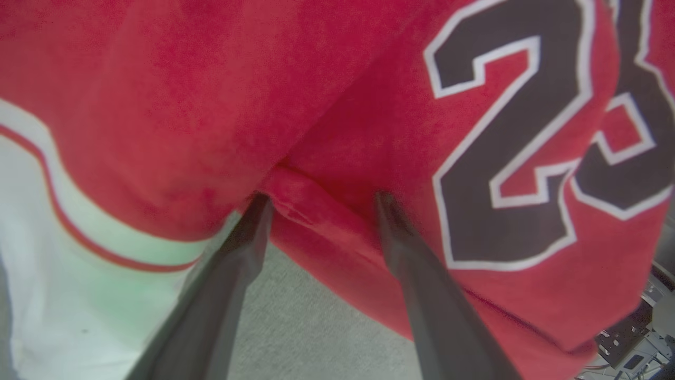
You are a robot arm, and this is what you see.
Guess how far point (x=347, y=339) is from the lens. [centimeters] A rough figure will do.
14 cm
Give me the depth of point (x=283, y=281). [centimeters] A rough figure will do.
12 cm
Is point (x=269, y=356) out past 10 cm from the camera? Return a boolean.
true
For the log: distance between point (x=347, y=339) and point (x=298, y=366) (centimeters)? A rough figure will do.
3 cm
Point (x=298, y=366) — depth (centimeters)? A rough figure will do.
14 cm
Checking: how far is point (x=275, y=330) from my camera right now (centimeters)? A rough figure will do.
13 cm
